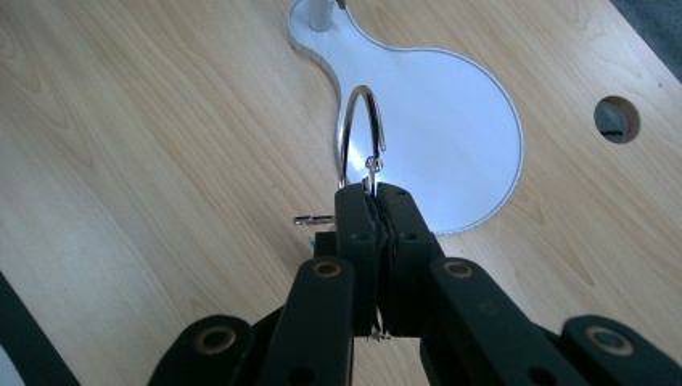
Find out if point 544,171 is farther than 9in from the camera yes
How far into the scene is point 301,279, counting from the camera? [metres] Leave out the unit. 0.068
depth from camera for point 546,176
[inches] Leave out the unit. 12.9
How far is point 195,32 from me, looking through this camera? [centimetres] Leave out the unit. 31.4
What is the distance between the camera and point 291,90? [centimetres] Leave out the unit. 31.5
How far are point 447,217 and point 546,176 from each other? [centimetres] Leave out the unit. 11.1
